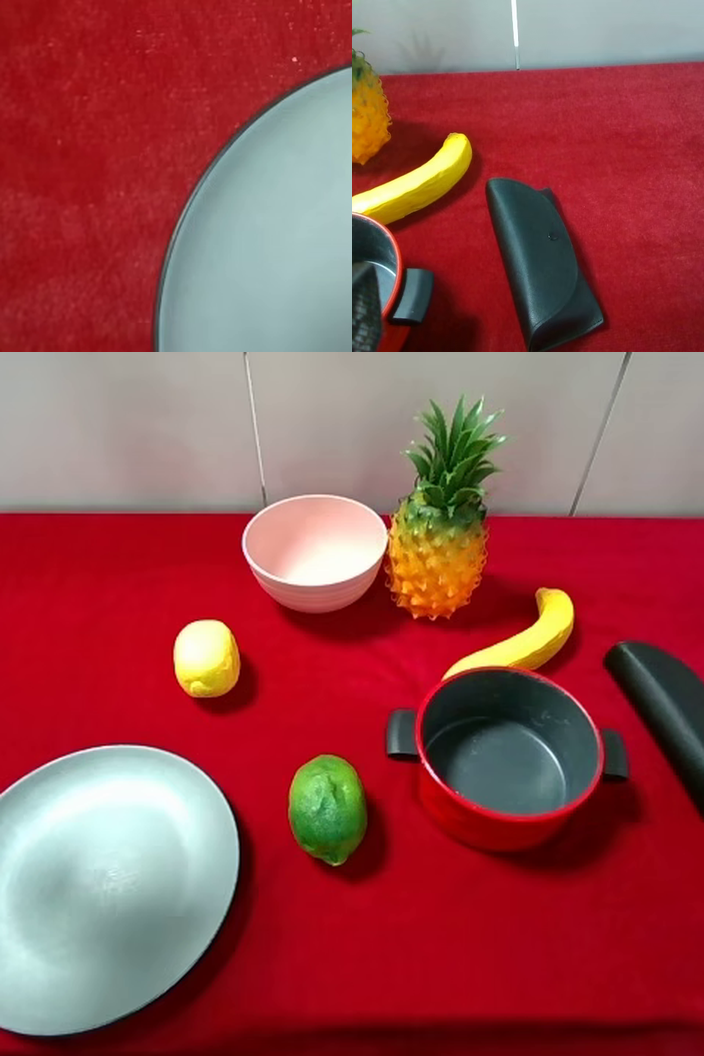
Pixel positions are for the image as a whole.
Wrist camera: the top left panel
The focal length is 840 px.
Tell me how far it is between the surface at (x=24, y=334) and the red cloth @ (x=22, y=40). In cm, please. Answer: 12.1 cm
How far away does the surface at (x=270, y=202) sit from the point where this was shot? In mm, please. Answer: 351 mm
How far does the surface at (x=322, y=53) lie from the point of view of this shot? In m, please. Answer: 0.360 m
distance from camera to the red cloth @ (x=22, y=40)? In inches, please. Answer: 14.1 in
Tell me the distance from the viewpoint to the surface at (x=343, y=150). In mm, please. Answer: 352 mm
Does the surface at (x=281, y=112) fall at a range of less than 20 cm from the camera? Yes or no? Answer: no
